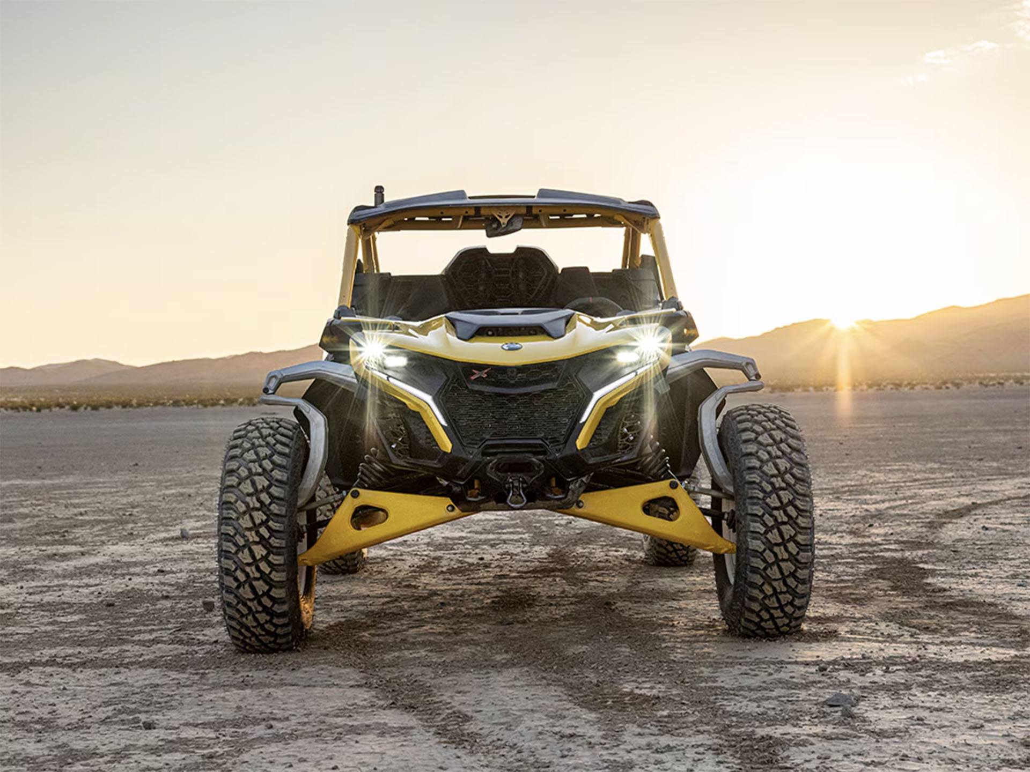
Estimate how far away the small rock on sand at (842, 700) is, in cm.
588.7
